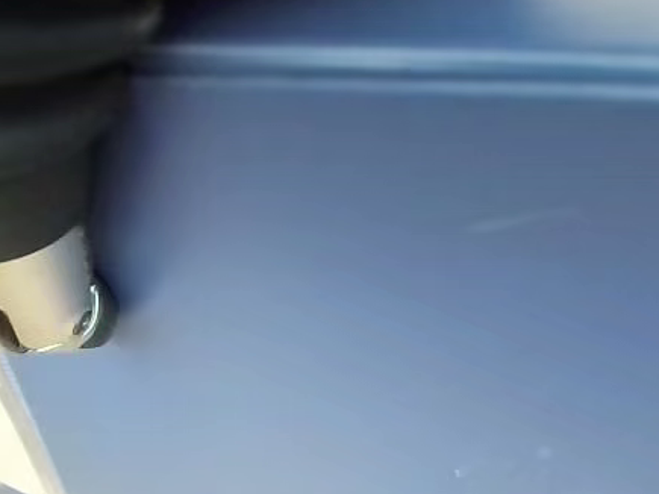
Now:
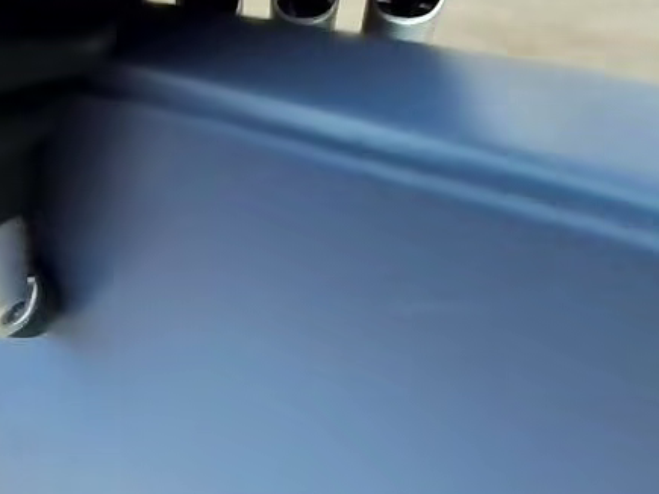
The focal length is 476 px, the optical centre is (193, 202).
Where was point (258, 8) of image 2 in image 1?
out of view
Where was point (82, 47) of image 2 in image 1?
on the gripper
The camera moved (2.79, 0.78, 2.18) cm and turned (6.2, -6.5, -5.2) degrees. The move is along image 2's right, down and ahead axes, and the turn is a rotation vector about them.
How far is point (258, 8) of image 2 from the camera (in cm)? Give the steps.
Match in image 1: out of view, so can't triangulate
Depth ≈ 26.0 cm
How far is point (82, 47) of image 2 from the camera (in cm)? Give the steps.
Match in image 1: it moves with the camera, so can't triangulate
Depth ≈ 6.3 cm
